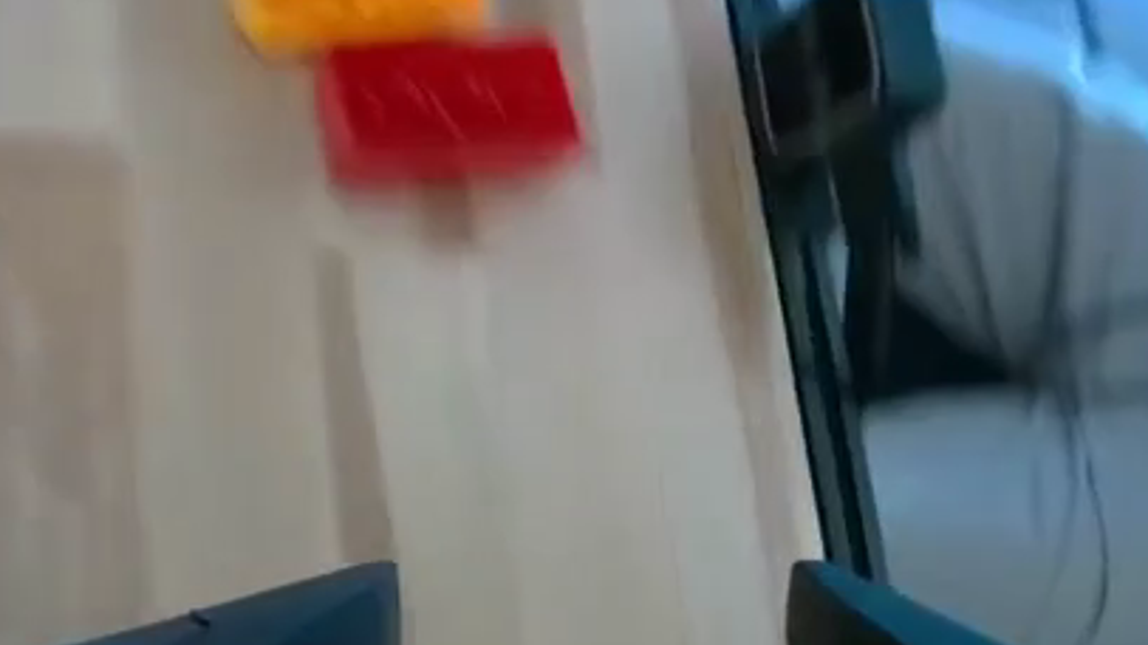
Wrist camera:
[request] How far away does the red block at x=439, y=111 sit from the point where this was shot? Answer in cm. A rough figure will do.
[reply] 23 cm
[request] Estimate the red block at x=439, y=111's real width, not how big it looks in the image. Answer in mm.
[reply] 33 mm
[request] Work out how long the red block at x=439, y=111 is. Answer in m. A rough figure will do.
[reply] 0.06 m
